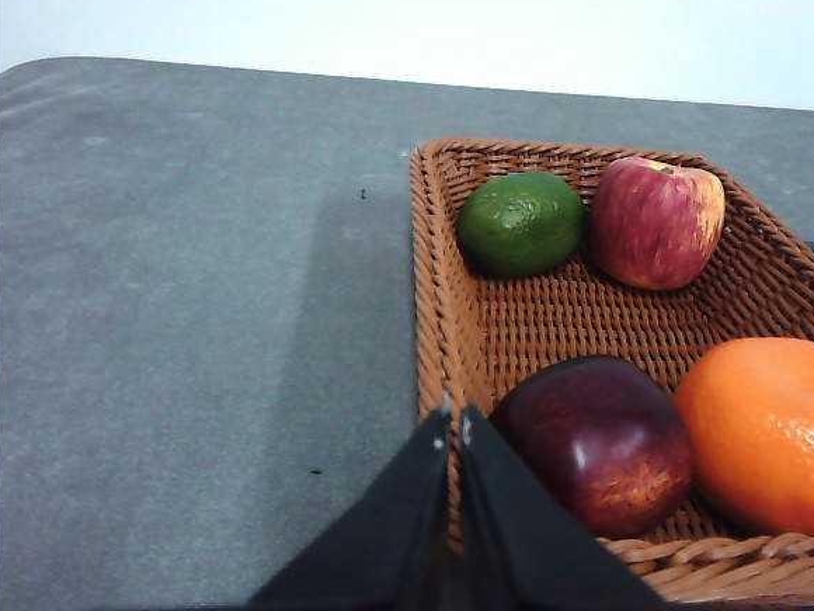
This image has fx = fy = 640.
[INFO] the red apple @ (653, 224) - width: 7 cm
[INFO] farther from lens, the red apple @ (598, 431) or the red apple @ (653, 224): the red apple @ (653, 224)
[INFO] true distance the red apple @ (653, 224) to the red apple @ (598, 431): 16 cm
